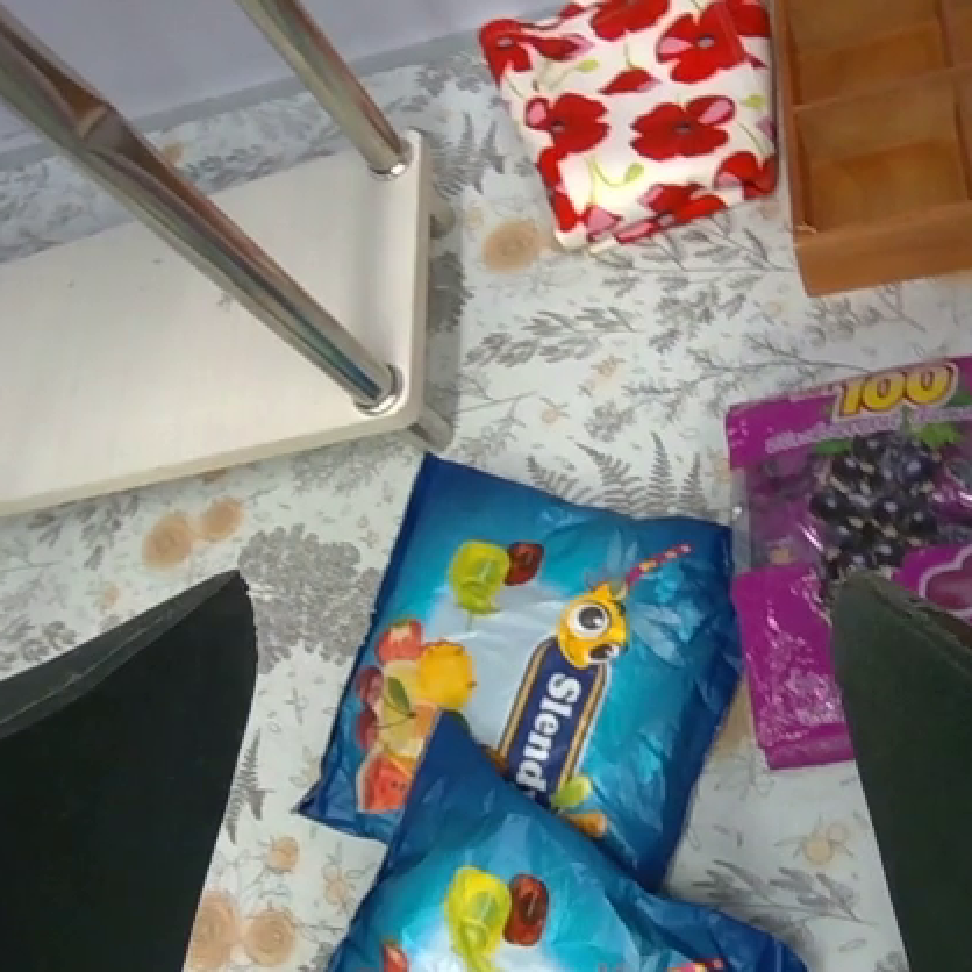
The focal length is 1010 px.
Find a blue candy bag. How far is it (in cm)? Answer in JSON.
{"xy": [554, 622], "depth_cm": 47.3}
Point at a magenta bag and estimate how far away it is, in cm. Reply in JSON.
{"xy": [896, 466], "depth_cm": 40.7}
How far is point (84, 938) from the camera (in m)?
0.095
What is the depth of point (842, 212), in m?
0.538
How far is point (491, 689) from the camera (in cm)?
46.9
